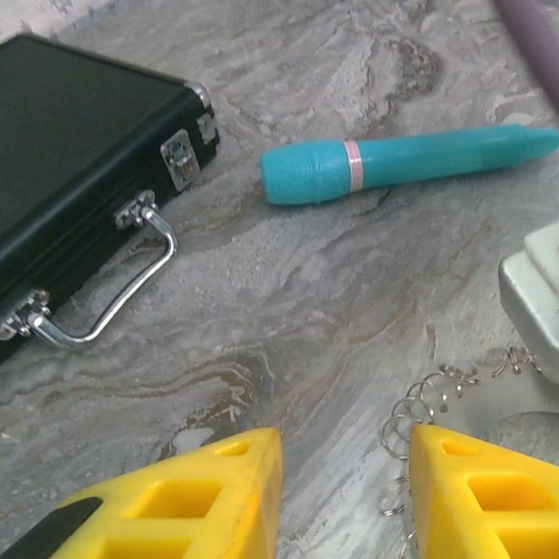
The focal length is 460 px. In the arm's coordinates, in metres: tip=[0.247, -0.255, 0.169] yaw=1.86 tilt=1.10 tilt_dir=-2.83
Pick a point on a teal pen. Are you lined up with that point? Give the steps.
Teal pen: at (317, 171)
Spot straight below the gripper: (359, 552)
Gap right in the picture: about -0.025 m
Gap up in the picture: about 0.222 m
Picture right, in the arm's axes = (cos(yaw), sin(yaw)) = (cos(1.86), sin(1.86)) = (-0.285, 0.958)
Picture up, in the arm's axes = (-sin(yaw), cos(yaw)) = (-0.958, -0.285)
Move = gap right * picture right + gap up * picture up = -0.025 * (-0.285, 0.958) + 0.222 * (-0.958, -0.285) = (-0.206, -0.087) m
Goal = tip + move = (0.247, -0.255) + (-0.206, -0.087) = (0.041, -0.342) m
Length of the move = sqrt((-0.206)^2 + (-0.087)^2) = 0.224 m
Lined up (within 0.02 m)? 0.224 >= 0.02, so no
